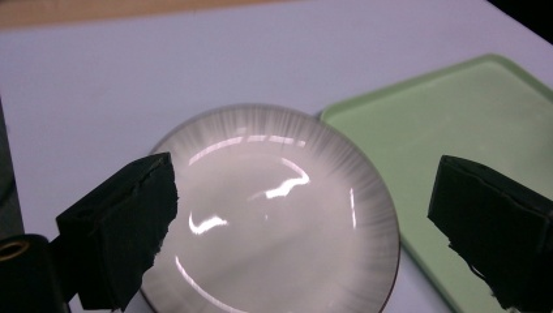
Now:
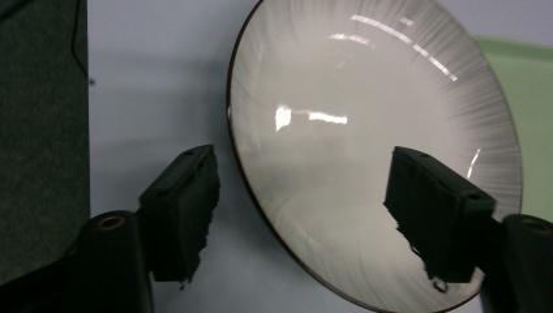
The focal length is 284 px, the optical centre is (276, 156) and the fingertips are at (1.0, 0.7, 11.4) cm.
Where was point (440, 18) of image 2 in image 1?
[284, 115]
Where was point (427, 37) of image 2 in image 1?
[283, 129]
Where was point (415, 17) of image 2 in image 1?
[267, 122]
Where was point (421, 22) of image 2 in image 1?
[274, 123]
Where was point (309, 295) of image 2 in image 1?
out of view
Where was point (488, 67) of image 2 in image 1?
[333, 131]
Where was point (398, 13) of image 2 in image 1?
[254, 125]
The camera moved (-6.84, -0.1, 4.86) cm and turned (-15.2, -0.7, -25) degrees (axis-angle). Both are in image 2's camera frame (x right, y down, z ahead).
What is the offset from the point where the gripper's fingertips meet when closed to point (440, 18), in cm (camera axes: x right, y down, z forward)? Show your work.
Match in image 1: (284, 115)
Lens distortion: small
With the camera's turn undone = (284, 115) rotated by (15.2, 0.7, 25) degrees = (323, 44)
Shift in x = 323 − 440 = -117 px
Pixels from centre = 323 − 276 = 47 px
Depth = (focal length × move right − pixels from centre × move ahead) ÷ shift = (284 × (-6.84) − 47 × 4.86) ÷ (-117) = (-1942.56 − 228.42) ÷ (-117) = -2170.98 ÷ (-117) = 18.6 cm
Right of the camera ≈ 10.9 cm
Down from the camera ≈ -9.1 cm
From the fingertips = (right, down, depth) − fingertips = (10.9, -9.1, 18.6) − (1.0, 0.7, 11.4) = (9.9, -9.8, 7.2) cm
Between the fingers? no
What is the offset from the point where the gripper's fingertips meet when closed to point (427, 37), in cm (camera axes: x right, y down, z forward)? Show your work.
Match in image 1: (283, 129)
Lens distortion: small
With the camera's turn undone = (283, 129) rotated by (15.2, 0.7, 25) degrees = (315, 58)
Shift in x = 315 − 427 = -112 px
Pixels from centre = 315 − 276 = 39 px
Depth = (focal length × move right − pixels from centre × move ahead) ÷ shift = (284 × (-6.84) − 39 × 4.86) ÷ (-112) = (-1942.56 − 189.54) ÷ (-112) = -2132.1 ÷ (-112) = 19.0 cm
Right of the camera ≈ 10.2 cm
Down from the camera ≈ -8.1 cm
From the fingertips = (right, down, depth) − fingertips = (10.2, -8.1, 19.0) − (1.0, 0.7, 11.4) = (9.2, -8.8, 7.6) cm
Between the fingers? no
